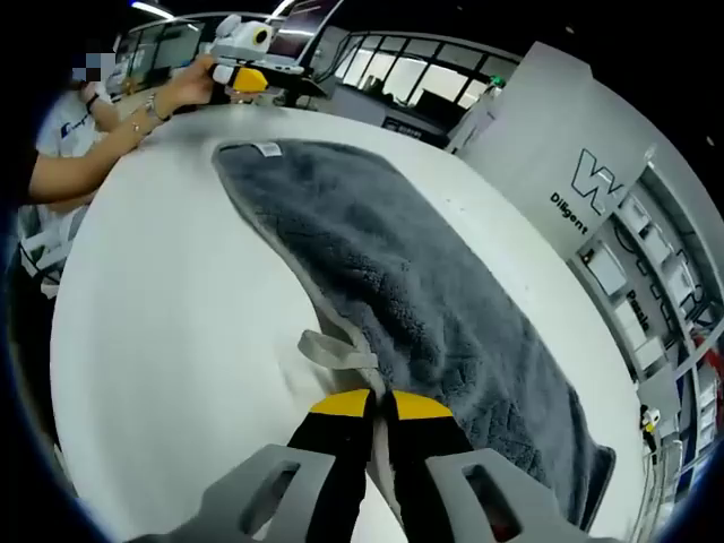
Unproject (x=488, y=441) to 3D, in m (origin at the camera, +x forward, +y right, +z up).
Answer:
(0.139, 0.086, -0.122)

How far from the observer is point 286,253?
0.187m

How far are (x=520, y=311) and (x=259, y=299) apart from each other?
311 mm

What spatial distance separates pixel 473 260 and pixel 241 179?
31.2cm

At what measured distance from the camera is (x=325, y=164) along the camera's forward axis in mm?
317

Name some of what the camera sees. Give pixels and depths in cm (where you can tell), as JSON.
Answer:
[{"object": "lettered wall", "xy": [589, 186]}, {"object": "grey fluffy towel", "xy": [430, 294], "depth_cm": 22.0}, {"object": "white table", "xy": [170, 306], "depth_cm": 11.3}]

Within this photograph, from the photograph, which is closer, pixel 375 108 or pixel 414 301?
pixel 414 301

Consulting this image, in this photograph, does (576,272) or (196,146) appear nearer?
(196,146)

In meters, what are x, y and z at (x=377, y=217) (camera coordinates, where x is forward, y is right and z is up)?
(0.271, 0.002, 0.075)

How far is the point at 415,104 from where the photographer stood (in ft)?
10.974

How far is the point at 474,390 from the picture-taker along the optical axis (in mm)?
167

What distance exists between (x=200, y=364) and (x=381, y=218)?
23.5cm

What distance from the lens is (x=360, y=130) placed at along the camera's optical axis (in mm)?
574

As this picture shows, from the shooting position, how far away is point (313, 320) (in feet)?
0.520

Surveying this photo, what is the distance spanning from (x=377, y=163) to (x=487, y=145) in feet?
8.229

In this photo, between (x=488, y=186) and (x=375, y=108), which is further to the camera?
(x=375, y=108)

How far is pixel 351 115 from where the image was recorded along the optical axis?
2111 mm

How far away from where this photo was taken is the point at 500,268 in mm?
348
